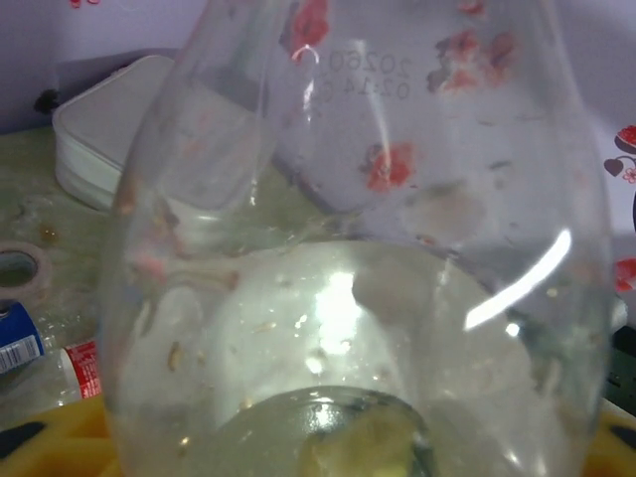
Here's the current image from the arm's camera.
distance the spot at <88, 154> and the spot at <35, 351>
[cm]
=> approx. 21.8cm
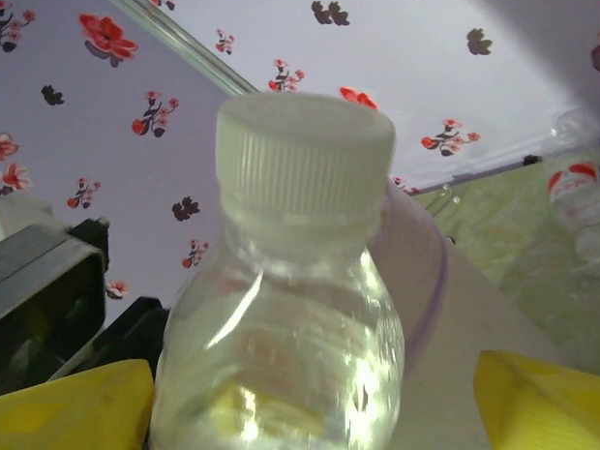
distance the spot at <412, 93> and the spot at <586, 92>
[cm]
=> approx. 24.8cm
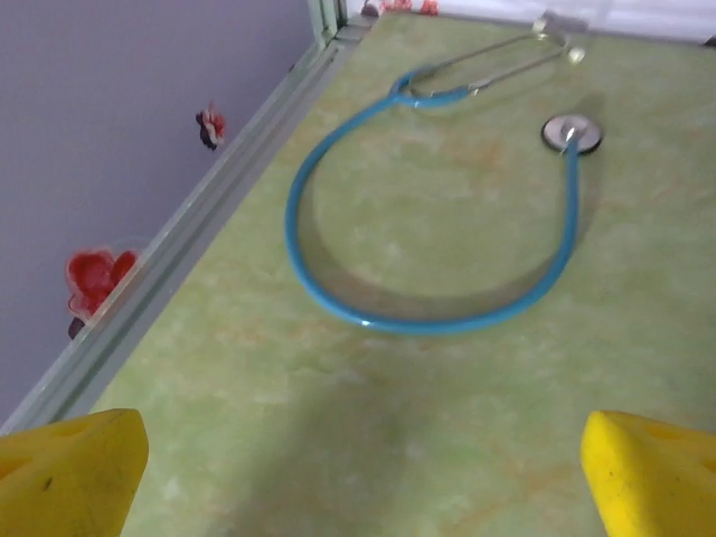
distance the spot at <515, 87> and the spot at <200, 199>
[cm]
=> approx. 30.3cm
